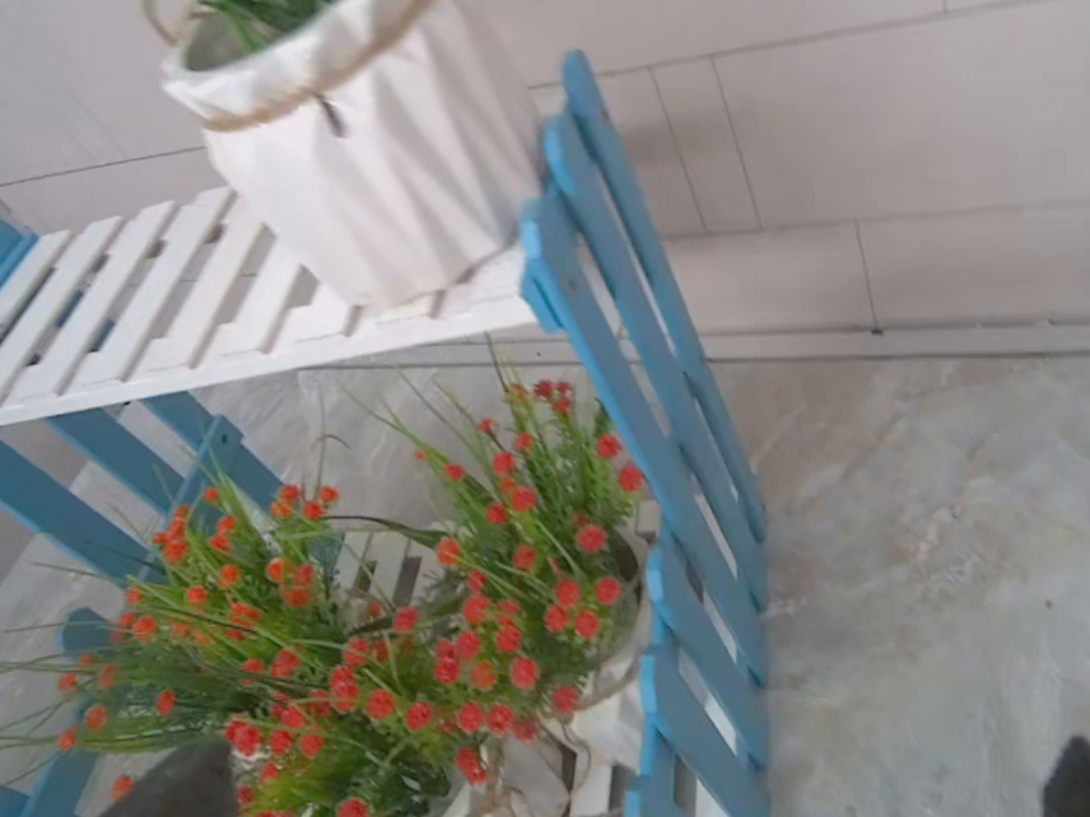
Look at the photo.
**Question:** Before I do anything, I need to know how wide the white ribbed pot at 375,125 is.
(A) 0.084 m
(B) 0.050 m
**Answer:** (A) 0.084 m

